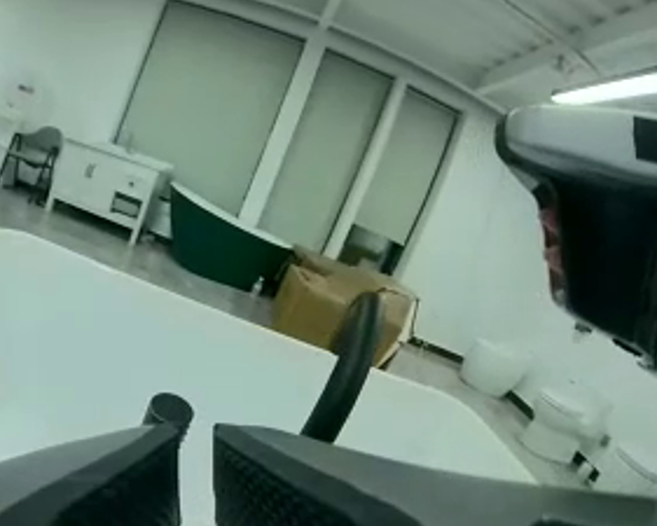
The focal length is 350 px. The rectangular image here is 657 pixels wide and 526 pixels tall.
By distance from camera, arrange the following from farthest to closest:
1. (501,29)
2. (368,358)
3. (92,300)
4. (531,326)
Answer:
(531,326) > (501,29) > (92,300) > (368,358)

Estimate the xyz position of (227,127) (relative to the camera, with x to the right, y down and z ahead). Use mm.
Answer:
(-1007, -1461, 3530)

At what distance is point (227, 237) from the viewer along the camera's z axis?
2.96m

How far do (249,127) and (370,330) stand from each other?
3.73 m

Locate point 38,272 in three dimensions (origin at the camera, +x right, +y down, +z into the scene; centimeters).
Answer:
(-73.5, 2.9, 70.9)

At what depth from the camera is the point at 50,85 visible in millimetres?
2799

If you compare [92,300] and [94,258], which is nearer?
[92,300]

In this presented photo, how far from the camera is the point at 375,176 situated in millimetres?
4003

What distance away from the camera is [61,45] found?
2.75 meters

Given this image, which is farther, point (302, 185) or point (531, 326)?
point (531, 326)

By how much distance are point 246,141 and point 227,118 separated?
32.4cm

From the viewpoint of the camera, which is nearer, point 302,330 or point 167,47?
point 302,330

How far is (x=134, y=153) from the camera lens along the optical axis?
327.5cm

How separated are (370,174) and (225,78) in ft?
6.16

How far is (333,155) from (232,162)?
1.11 m

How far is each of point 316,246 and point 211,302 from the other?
170.5 centimetres

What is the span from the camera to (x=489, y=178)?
4.17 meters

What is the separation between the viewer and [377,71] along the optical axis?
3.81 metres

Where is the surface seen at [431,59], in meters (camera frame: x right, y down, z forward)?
(1.183, -2.094, 3.591)

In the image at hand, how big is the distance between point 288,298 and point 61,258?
6.601 ft

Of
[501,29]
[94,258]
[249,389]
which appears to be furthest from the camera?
[501,29]

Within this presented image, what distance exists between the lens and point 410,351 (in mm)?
4048

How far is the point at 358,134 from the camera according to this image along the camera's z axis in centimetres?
393.0
